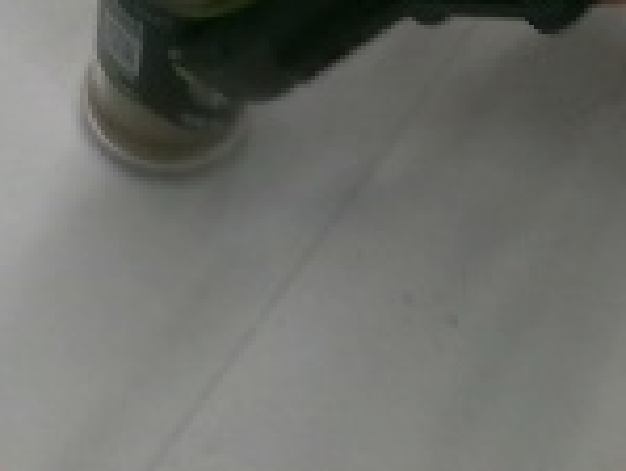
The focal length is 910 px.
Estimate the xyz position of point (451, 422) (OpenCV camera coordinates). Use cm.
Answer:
(2.9, 4.0, 20.8)

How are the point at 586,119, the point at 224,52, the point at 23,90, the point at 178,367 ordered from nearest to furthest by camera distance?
1. the point at 224,52
2. the point at 178,367
3. the point at 23,90
4. the point at 586,119

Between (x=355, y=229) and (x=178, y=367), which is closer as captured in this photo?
(x=178, y=367)

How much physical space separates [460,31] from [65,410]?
15.2 centimetres

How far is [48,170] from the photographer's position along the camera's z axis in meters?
0.21

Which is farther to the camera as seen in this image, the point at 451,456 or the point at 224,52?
the point at 451,456

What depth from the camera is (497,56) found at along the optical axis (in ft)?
0.86

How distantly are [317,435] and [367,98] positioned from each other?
91 mm

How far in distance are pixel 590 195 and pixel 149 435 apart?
130 mm

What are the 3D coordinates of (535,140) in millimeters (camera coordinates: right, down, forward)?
(58, -26, 250)

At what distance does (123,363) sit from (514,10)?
0.350 ft

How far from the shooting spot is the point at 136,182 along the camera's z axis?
0.705 feet

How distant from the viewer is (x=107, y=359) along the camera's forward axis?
0.638 feet

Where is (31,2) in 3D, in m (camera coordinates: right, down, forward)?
(-0.075, -0.062, 0.231)

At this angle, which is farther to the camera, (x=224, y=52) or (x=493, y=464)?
(x=493, y=464)

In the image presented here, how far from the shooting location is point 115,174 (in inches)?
8.46

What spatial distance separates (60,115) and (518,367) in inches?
4.88

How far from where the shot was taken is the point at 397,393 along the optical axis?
0.21 metres

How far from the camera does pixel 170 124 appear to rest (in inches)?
7.79

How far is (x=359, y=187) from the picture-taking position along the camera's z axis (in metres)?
0.23

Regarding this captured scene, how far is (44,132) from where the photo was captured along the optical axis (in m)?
0.21

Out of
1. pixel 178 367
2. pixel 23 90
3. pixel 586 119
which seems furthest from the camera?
pixel 586 119
